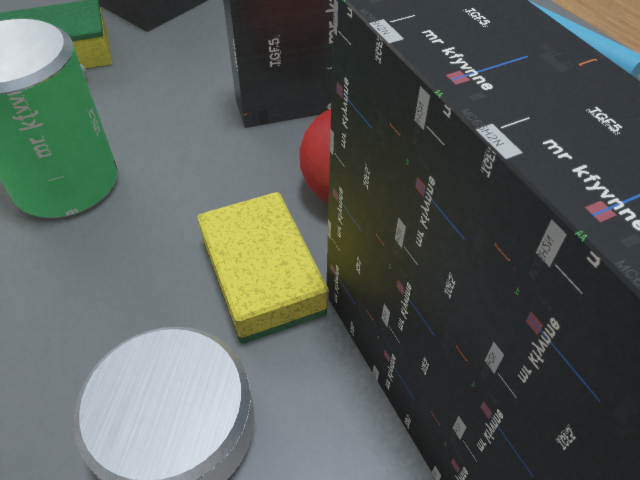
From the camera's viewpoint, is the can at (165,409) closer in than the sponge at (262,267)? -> Yes
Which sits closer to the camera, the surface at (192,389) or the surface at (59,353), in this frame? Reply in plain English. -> The nearer one is the surface at (192,389).
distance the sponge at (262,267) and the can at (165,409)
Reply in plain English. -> It's about 0.099 m.
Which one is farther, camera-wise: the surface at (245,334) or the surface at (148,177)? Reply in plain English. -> Probably the surface at (148,177).
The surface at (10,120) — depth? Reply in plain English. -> The surface at (10,120) sits about 0.333 m away.
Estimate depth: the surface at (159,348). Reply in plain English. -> Maybe 0.300 m.
